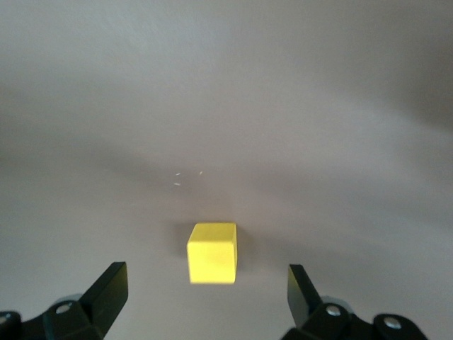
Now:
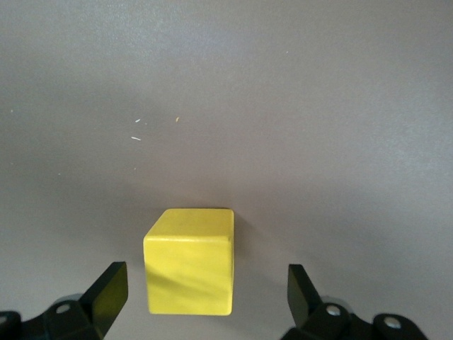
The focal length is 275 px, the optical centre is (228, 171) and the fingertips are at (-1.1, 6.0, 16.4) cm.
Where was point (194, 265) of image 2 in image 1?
[214, 257]
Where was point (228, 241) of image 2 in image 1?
[232, 243]
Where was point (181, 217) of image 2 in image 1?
[205, 229]
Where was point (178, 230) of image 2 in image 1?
[204, 237]
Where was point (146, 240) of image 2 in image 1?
[188, 244]
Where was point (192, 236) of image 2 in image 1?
[212, 240]
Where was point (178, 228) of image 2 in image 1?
[204, 236]
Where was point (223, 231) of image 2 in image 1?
[229, 237]
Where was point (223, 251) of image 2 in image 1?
[229, 248]
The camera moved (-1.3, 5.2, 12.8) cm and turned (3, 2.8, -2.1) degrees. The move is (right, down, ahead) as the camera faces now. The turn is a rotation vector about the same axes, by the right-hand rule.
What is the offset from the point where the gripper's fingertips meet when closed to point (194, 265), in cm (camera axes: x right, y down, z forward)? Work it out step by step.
Match in image 1: (214, 257)
Lens distortion: small
Without the rotation = (214, 257) rotated by (-3, -2.8, 2.1) degrees = (197, 273)
Shift in y = 273 − 265 = 8 px, too small to triangulate
Estimated depth ≈ 15.0 cm
Right of the camera = (x − centre x) × depth / focal length = (194 − 228) × 15.0 / 275 = -1.9 cm
Down from the camera = (y − centre y) × depth / focal length = (265 − 171) × 15.0 / 275 = 5.1 cm
From the fingertips = (right, down, depth) − fingertips = (-1.9, 5.1, 15.0) − (-1.1, 6.0, 16.4) = (-0.8, -0.9, -1.4) cm
Between the fingers? yes
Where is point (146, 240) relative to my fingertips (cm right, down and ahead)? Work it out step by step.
Match in image 1: (188, 244)
Lens distortion: small
Without the rotation = (188, 244) rotated by (-3, -2.8, 2.1) degrees = (170, 259)
Shift in x = 170 − 146 = 24 px
Pixels from centre = 170 − 228 = -58 px
Depth = (focal length × move right − pixels from centre × move ahead) / shift = (275 × (-1.3) − (-58) × 12.8) / 24 = (-357.5 − (-742.4)) / 24 = 384.9 / 24 = 16.0 cm
Right of the camera = (x − centre x) × depth / focal length = (146 − 228) × 16.0 / 275 = -4.8 cm
Down from the camera = (y − centre y) × depth / focal length = (240 − 171) × 16.0 / 275 = 4.0 cm
From the fingertips = (right, down, depth) − fingertips = (-4.8, 4.0, 16.0) − (-1.1, 6.0, 16.4) = (-3.7, -2.0, -0.4) cm
Between the fingers? no
